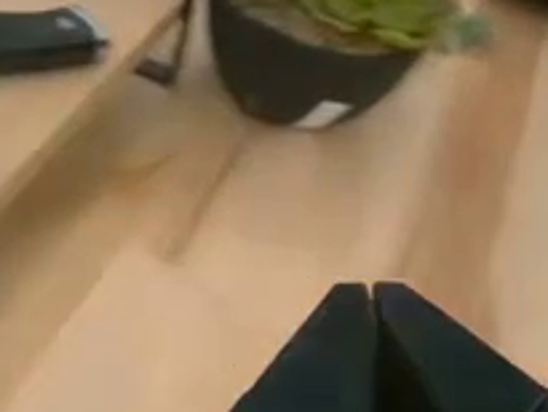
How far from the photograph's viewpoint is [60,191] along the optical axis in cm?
32.3

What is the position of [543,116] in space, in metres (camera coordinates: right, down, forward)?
(0.141, -0.047, 0.445)

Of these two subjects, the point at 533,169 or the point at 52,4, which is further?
the point at 533,169

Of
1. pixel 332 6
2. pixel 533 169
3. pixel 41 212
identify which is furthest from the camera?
pixel 533 169

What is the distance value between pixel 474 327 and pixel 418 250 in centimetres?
4.0

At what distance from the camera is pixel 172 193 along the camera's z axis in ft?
1.105

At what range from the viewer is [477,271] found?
35.3 cm

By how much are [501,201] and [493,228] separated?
0.067ft

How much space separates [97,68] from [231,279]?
89 millimetres

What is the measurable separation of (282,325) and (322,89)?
0.332ft

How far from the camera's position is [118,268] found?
30.5cm

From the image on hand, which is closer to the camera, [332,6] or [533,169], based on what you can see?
[332,6]

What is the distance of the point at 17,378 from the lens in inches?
10.51

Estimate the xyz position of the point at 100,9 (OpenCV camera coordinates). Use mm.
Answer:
(-66, -75, 327)

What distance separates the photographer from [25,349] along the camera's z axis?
0.898 ft

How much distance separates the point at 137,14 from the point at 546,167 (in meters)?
0.210

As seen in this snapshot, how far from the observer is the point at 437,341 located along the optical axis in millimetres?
86

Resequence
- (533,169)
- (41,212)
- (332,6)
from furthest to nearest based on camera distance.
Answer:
(533,169), (332,6), (41,212)

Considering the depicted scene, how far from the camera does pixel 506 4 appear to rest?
0.521 m

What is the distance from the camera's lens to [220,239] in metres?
0.328

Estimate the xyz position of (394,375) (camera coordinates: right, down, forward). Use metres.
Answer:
(0.012, 0.017, 0.085)

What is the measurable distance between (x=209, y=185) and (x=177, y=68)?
65 millimetres
